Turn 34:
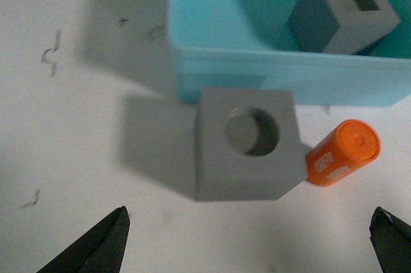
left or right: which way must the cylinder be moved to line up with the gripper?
Left.

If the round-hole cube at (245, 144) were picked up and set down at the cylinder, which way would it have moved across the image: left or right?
Right.

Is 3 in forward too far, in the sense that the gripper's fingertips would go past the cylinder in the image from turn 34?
No.

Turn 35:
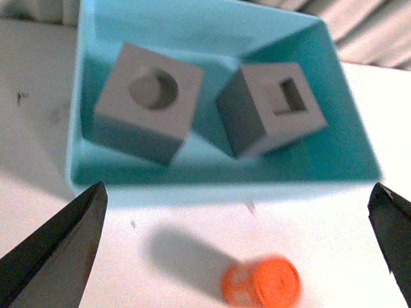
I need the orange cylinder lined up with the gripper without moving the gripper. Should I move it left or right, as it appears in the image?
Left.

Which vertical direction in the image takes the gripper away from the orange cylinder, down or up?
Up.

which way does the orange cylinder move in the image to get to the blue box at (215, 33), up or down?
Up.

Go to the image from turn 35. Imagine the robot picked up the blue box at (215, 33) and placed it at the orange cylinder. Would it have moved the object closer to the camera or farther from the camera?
Closer.

